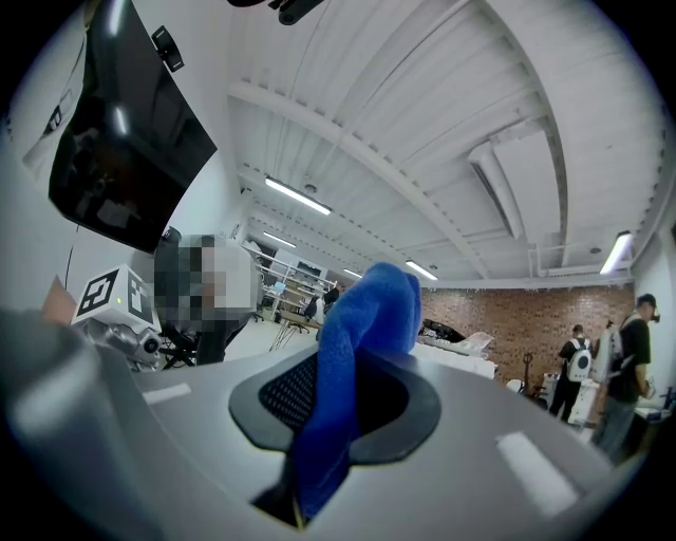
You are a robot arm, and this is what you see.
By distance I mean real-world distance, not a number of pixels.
Question: Pixel 195,206 from pixel 331,331, distance?
Answer: 9.4 feet.

Question: Tell me if pixel 331,331 is nearer to the camera than 0.13 feet. Return a boolean.
Answer: False

Question: Checking: how far is pixel 416,211 from the blue cloth seen at 363,316?
Answer: 9.4 feet.

Question: Find the distance between the blue cloth seen at 363,316 and the camera.
Answer: 0.3 feet.

Question: Report the depth value at pixel 195,206.
Answer: 5.9 feet.

Question: How much farther from the viewer is pixel 450,322 than pixel 335,162?
Answer: 4.7 feet.

Question: the depth at pixel 320,142?
Answer: 5.9 feet.

Question: Please tell me the depth of pixel 416,211 as seen from the camera.
Answer: 8.1 feet.

